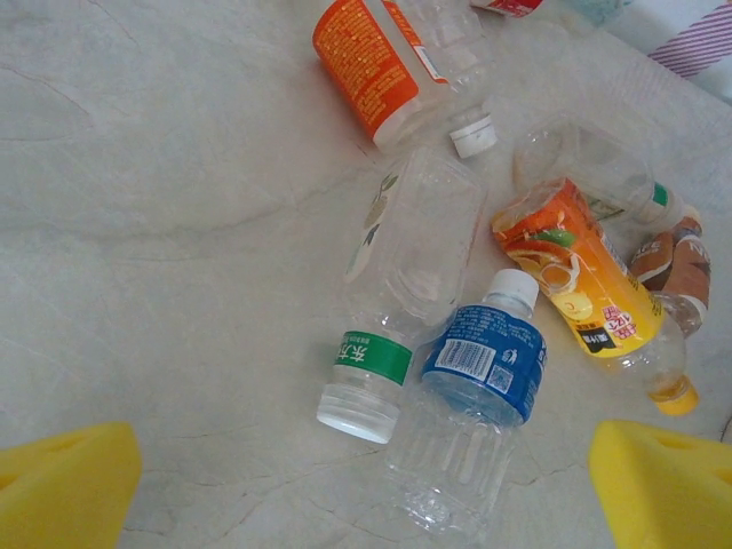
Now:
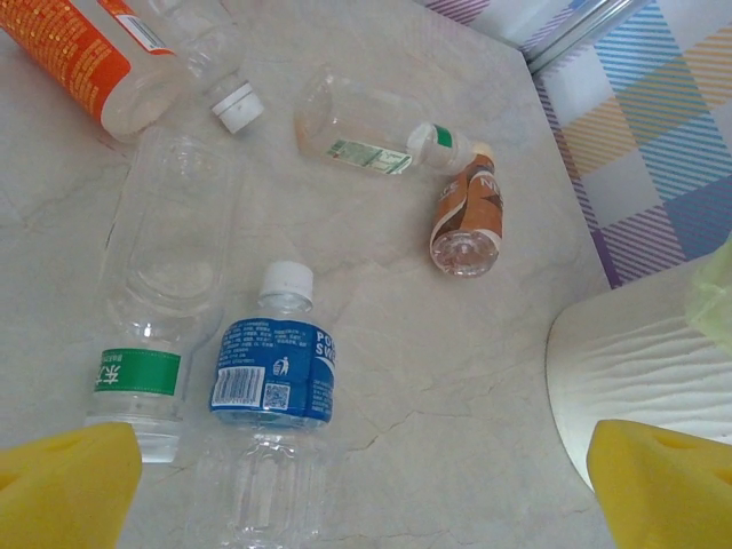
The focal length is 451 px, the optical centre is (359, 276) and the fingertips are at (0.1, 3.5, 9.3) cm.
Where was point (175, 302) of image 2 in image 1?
[420, 304]
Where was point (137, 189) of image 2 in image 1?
[404, 198]
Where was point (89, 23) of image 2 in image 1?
[393, 51]
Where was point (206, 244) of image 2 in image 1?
[450, 256]
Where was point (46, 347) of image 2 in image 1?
[295, 314]
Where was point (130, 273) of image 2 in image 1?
[392, 270]
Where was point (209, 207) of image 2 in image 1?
[457, 224]
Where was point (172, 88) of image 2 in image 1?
[435, 112]
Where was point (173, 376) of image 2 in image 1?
[403, 369]
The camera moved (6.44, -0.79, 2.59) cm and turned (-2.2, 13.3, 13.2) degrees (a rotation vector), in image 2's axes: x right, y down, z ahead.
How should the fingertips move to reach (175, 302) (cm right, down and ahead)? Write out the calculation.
Same point in image 1: (420, 304)
Lens distortion: small
Without the rotation = (420, 304) rotated by (2.2, -13.3, -13.2) degrees = (318, 284)
Parallax in x = 318 - 175 = 143 px
Pixels from centre = 318 - 359 = -41 px
Depth = (focal length * move right - pixels from centre * move ahead) / parallax = (451 * 6.44 - (-41) * 2.59) / 143 = (2904.44 - (-106.19)) / 143 = 3010.63 / 143 = 21.1 cm
Right of the camera = (x - centre x) * depth / focal length = (175 - 359) * 21.1 / 451 = -8.6 cm
Down from the camera = (y - centre y) * depth / focal length = (302 - 276) * 21.1 / 451 = 1.2 cm
From the fingertips = (right, down, depth) - fingertips = (-8.6, 1.2, 21.1) - (0.1, 3.5, 9.3) = (-8.7, -2.3, 11.8) cm
Between the fingers? no
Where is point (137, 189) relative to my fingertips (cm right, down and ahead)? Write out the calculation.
Same point in image 1: (404, 198)
Lens distortion: small
Without the rotation = (404, 198) rotated by (2.2, -13.3, -13.2) degrees = (278, 183)
Parallax in x = 278 - 137 = 141 px
Pixels from centre = 278 - 359 = -81 px
Depth = (focal length * move right - pixels from centre * move ahead) / parallax = (451 * 6.44 - (-81) * 2.59) / 141 = (2904.44 - (-209.79)) / 141 = 3114.23 / 141 = 22.1 cm
Right of the camera = (x - centre x) * depth / focal length = (137 - 359) * 22.1 / 451 = -10.9 cm
Down from the camera = (y - centre y) * depth / focal length = (189 - 276) * 22.1 / 451 = -4.3 cm
From the fingertips = (right, down, depth) - fingertips = (-10.9, -4.3, 22.1) - (0.1, 3.5, 9.3) = (-11.0, -7.8, 12.8) cm
Between the fingers? no
